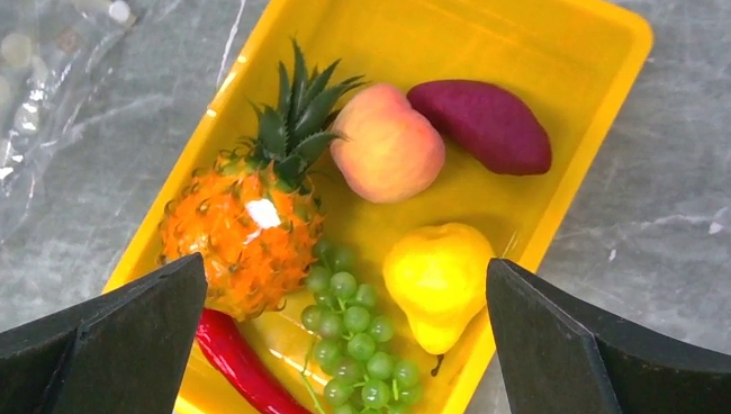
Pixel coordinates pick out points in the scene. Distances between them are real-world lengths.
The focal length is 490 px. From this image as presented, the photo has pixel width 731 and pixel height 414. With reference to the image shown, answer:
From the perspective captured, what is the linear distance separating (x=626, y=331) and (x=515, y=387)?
4.2cm

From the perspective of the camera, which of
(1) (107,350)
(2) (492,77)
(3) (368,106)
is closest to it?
(1) (107,350)

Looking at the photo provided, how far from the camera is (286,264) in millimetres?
307

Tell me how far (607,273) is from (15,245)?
482 millimetres

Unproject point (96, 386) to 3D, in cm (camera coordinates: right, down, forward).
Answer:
(-5.0, 3.3, 8.9)

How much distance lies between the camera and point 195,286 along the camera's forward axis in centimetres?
14.1

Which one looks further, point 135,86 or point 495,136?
point 135,86

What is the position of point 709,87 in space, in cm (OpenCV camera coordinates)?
(25.9, -9.0, 36.5)

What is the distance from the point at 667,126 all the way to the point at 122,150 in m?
0.438

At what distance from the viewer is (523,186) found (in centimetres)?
36.9

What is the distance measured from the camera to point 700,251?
1.149ft

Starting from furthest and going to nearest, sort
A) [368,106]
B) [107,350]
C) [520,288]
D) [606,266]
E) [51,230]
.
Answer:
[51,230] > [606,266] > [368,106] > [520,288] > [107,350]

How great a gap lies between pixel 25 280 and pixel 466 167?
37.9cm

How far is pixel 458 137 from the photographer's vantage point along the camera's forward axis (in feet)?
1.139

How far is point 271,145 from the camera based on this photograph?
1.057ft

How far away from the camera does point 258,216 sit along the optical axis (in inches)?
11.68

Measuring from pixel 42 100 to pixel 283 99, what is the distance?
10.03 inches

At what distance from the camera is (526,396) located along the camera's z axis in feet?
0.367

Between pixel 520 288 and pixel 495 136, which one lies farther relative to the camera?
pixel 495 136

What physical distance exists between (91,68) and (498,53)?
351mm

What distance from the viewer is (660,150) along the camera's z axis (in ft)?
1.190

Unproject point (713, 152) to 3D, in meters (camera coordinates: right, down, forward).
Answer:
(0.258, -0.040, 0.358)
